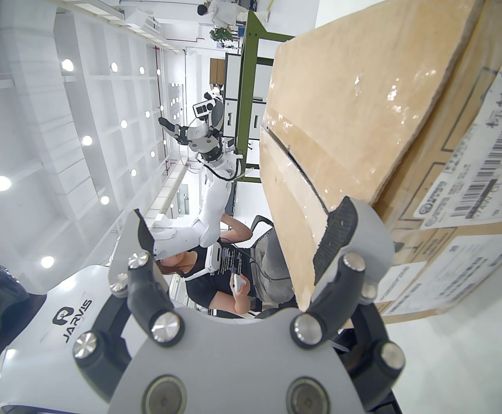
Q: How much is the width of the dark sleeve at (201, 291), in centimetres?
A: Somewhere near 15 centimetres.
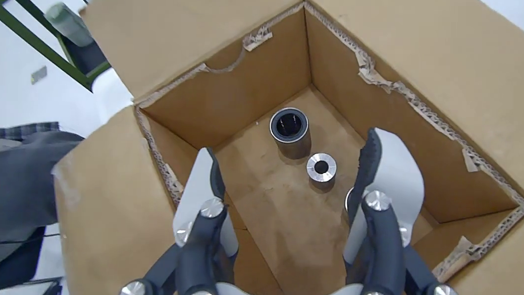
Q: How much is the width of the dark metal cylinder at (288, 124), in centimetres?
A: Somewhere near 5 centimetres.
